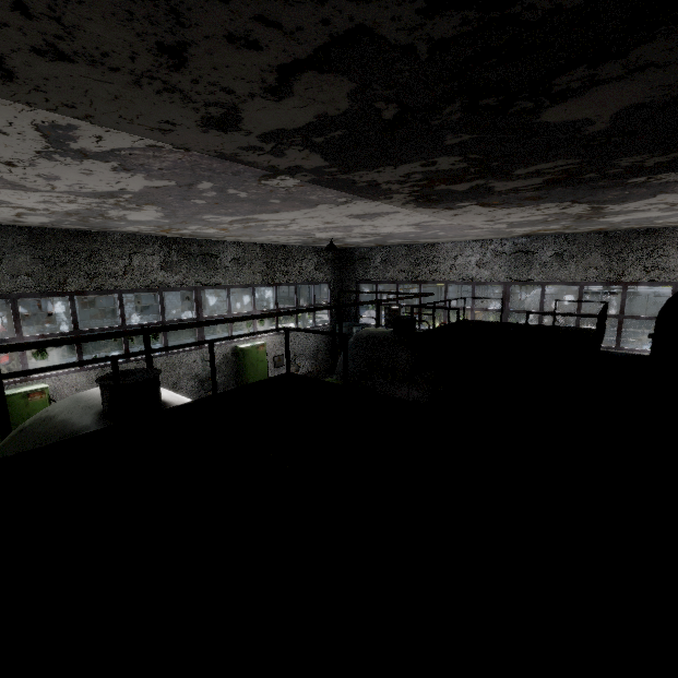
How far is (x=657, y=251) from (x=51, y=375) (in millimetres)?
19805

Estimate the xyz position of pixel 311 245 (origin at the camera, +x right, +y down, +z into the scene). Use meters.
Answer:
(-1.34, -4.62, 17.05)

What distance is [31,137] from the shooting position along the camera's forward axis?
11.5 ft

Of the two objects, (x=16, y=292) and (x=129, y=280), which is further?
(x=129, y=280)

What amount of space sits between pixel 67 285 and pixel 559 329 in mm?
14090

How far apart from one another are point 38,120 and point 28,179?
8.57ft

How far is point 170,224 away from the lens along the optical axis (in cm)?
958

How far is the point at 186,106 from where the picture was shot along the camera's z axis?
2.88m

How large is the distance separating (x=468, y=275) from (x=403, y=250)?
3.61 meters

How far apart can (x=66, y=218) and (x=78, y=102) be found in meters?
7.32

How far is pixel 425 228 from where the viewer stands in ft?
36.6

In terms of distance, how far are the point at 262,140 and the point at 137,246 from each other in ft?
33.5

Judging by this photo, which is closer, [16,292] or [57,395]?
[16,292]

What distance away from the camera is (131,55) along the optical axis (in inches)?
86.8

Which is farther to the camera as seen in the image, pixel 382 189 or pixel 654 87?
pixel 382 189

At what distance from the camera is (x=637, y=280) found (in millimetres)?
12176

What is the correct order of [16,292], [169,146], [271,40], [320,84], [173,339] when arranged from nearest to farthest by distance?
[271,40]
[320,84]
[169,146]
[16,292]
[173,339]

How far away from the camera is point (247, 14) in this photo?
187 centimetres

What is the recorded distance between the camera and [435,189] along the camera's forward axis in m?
5.86

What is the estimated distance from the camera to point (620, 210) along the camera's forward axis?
318 inches

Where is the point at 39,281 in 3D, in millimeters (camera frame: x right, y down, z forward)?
(-8477, -1653, 9970)

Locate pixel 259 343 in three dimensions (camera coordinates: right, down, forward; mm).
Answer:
(-3569, 174, 15675)

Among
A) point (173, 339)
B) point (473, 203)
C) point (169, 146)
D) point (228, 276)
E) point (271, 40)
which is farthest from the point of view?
point (173, 339)
